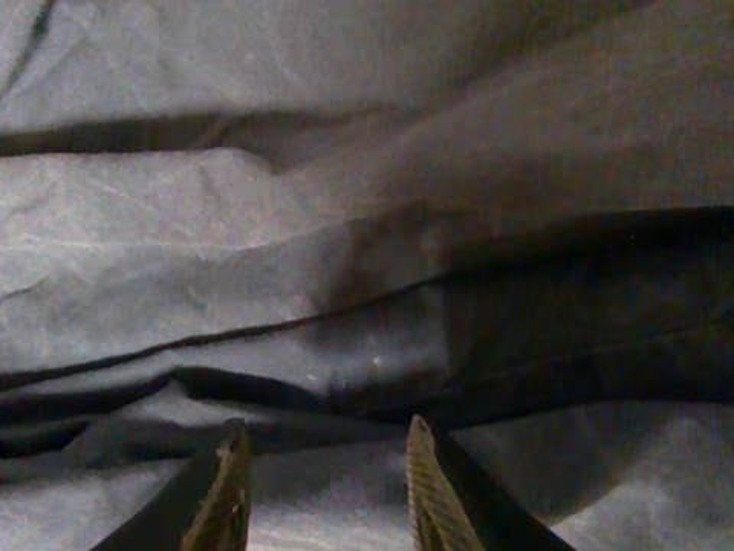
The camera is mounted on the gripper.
From the camera, how far is pixel (190, 481)? Answer in cm. 6.6 cm.
Depth of pixel (72, 238) from the viewer? Answer in cm. 13.7 cm.
How far back from the lens is pixel (490, 184)? Answer in cm. 10.9 cm.
